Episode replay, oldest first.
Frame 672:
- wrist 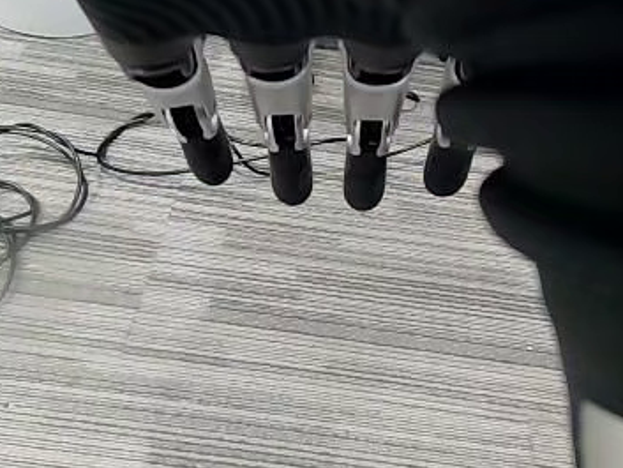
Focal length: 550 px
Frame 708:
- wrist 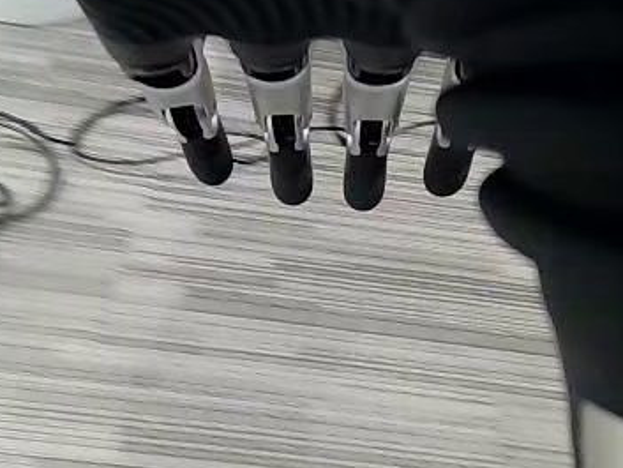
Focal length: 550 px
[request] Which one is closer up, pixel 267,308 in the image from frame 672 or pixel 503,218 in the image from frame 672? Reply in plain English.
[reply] When pixel 267,308 in the image from frame 672 and pixel 503,218 in the image from frame 672 are compared by distance to the camera, the closer is pixel 503,218 in the image from frame 672.
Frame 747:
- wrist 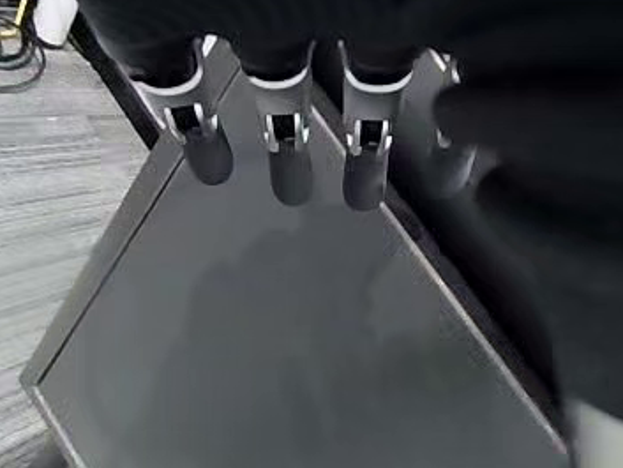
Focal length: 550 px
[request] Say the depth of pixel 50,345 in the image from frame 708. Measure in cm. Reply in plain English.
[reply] The image puts pixel 50,345 in the image from frame 708 at a depth of 60.1 centimeters.
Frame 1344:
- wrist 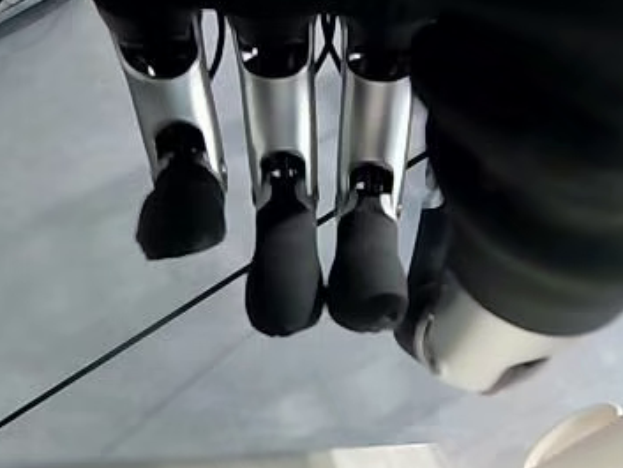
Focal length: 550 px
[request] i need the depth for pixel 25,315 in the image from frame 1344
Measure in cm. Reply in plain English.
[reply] Pixel 25,315 in the image from frame 1344 is at a depth of 55.2 centimeters.
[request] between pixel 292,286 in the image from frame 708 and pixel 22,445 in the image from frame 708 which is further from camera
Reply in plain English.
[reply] When pixel 292,286 in the image from frame 708 and pixel 22,445 in the image from frame 708 are compared by camera distance, the farther is pixel 292,286 in the image from frame 708.
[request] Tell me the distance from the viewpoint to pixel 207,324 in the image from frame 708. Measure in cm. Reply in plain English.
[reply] Pixel 207,324 in the image from frame 708 appears at a camera distance of 62.1 centimeters.
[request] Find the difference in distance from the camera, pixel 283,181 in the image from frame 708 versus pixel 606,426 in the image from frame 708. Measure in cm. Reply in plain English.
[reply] Measured from the camera, pixel 283,181 in the image from frame 708 sits behind pixel 606,426 in the image from frame 708 by 11.7 centimeters.
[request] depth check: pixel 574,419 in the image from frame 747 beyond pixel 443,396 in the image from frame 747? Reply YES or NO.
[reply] NO
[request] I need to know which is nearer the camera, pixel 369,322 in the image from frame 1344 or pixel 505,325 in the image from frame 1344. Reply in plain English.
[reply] Between pixel 369,322 in the image from frame 1344 and pixel 505,325 in the image from frame 1344, the one more in the foreground is pixel 505,325 in the image from frame 1344.
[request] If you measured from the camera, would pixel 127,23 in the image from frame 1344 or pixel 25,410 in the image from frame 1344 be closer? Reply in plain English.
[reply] Looking at pixel 127,23 in the image from frame 1344 and pixel 25,410 in the image from frame 1344, the camera sits closer to pixel 127,23 in the image from frame 1344.
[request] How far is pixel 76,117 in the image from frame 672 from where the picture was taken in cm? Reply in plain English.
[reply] The distance from the camera to pixel 76,117 in the image from frame 672 is 81.4 centimeters.
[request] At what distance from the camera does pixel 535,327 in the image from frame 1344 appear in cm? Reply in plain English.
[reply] Pixel 535,327 in the image from frame 1344 lies at roughly 9.4 centimeters from the camera.
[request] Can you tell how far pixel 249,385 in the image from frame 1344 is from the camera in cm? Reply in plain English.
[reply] Pixel 249,385 in the image from frame 1344 sits 48.2 centimeters from the camera.
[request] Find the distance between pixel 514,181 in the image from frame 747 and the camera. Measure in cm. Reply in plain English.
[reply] The z-distance from the camera to pixel 514,181 in the image from frame 747 is 6.9 centimeters.
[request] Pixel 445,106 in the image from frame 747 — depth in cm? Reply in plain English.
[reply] The camera sees pixel 445,106 in the image from frame 747 at a depth of 7.4 centimeters.
